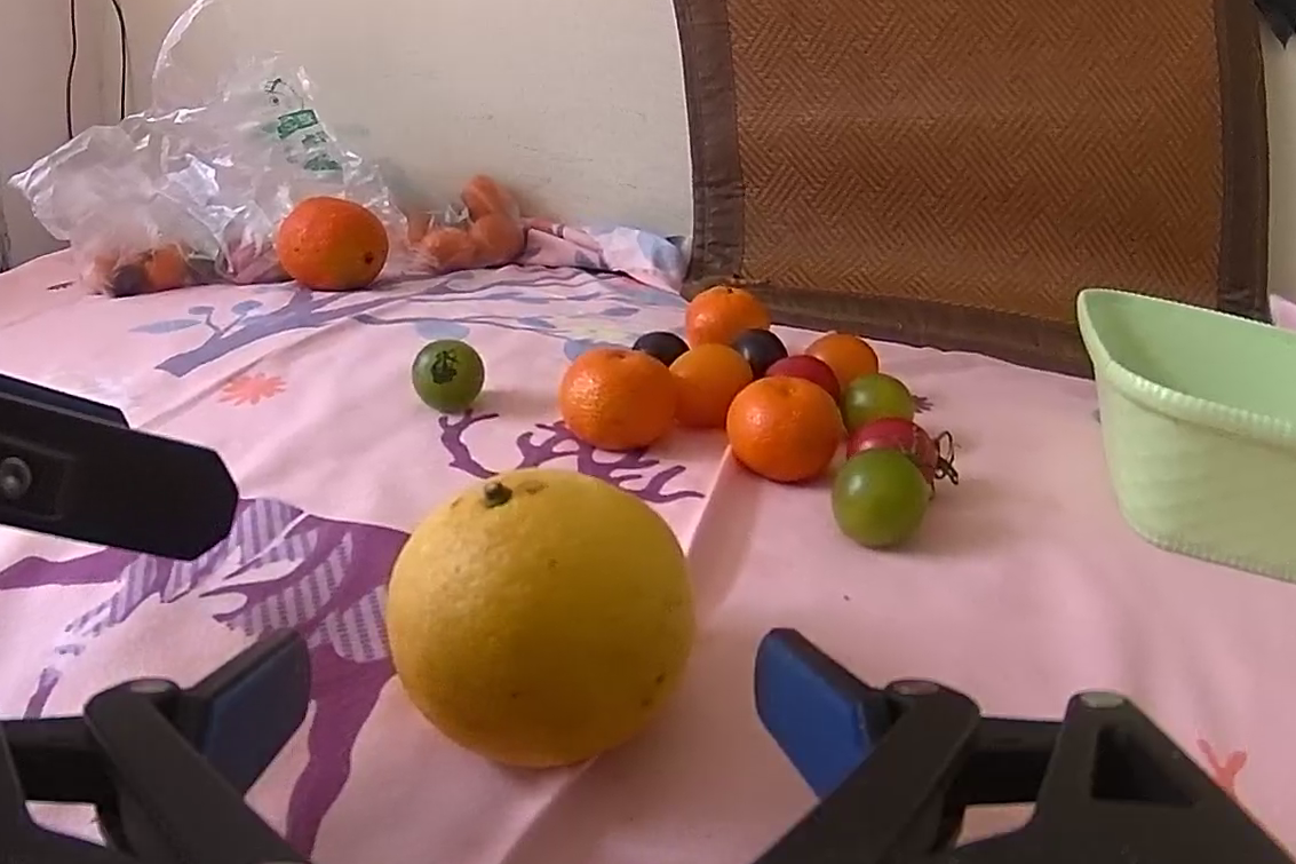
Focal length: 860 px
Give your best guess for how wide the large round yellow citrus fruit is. 5.9 cm.
